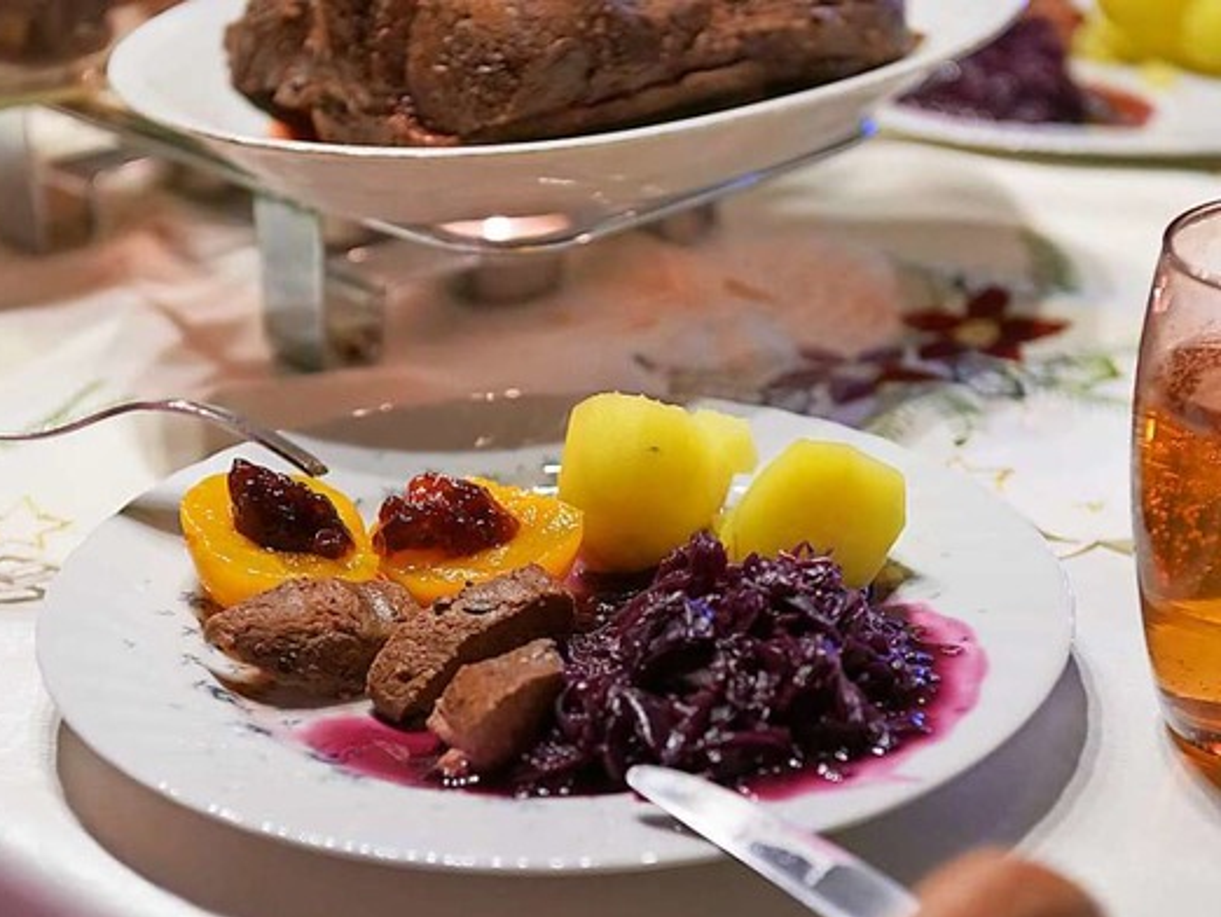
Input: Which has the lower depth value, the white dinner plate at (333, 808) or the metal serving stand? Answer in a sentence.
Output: It's the white dinner plate.
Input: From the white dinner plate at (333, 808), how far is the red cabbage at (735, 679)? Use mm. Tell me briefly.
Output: About 104 mm apart.
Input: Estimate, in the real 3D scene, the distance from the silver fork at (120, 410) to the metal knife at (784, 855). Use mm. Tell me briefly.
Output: Somewhere around 303 mm.
